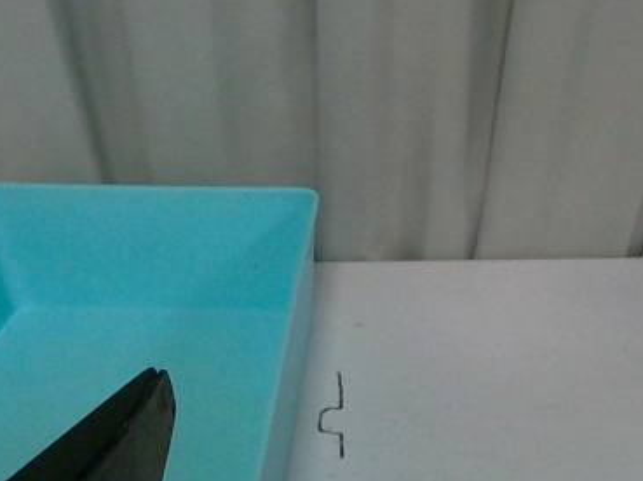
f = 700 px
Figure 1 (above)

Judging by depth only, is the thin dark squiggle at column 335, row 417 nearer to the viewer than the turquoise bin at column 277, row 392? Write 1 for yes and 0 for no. 0
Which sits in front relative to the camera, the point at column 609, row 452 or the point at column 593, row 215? point at column 609, row 452
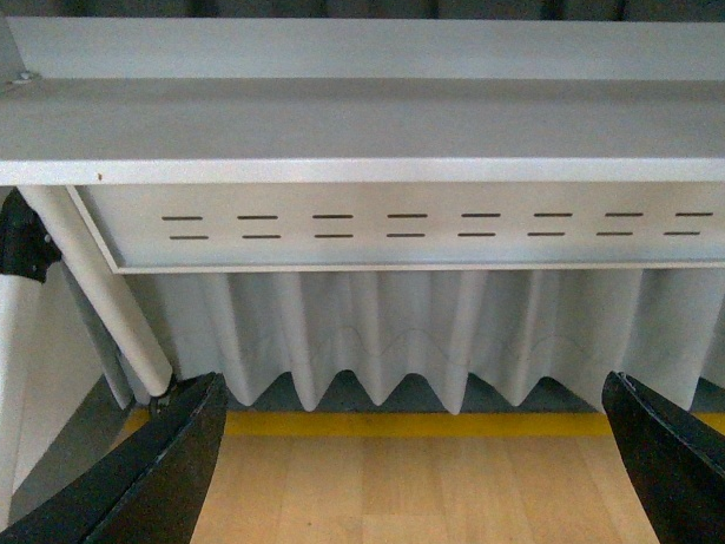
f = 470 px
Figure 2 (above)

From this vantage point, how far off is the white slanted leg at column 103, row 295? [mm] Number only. 564
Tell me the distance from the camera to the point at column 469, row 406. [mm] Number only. 818
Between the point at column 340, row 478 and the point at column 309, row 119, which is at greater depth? point at column 340, row 478
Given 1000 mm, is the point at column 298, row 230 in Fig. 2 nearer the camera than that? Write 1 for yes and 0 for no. 1
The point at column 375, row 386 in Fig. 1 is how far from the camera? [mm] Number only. 454
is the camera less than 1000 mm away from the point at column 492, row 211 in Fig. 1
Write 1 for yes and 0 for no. 1
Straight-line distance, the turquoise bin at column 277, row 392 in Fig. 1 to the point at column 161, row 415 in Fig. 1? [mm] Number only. 228
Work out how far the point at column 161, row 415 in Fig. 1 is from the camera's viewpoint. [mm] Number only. 99
